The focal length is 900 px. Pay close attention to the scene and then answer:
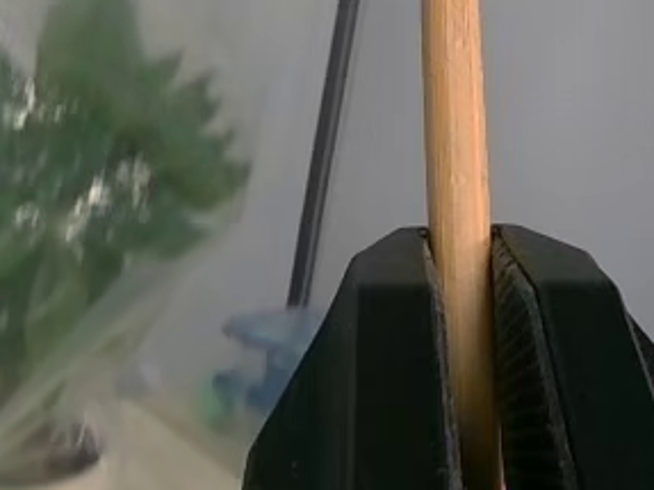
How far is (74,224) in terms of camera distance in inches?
10.60

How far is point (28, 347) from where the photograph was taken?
0.927 feet

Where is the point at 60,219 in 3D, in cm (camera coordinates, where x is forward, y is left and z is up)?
(26.6, 7.7, 0.8)

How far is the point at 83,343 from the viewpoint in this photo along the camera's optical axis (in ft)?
0.967

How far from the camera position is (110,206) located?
273mm

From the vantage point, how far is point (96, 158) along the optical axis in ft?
0.863

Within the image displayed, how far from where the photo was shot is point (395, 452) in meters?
0.063

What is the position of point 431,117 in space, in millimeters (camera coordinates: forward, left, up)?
(93, -11, 13)

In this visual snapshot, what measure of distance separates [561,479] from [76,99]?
0.217 metres

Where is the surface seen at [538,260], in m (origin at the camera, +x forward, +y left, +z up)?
(0.081, -0.019, -0.001)

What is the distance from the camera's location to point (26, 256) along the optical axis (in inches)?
10.49

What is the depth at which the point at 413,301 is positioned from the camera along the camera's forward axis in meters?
0.075

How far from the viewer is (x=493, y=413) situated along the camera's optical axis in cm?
8.4
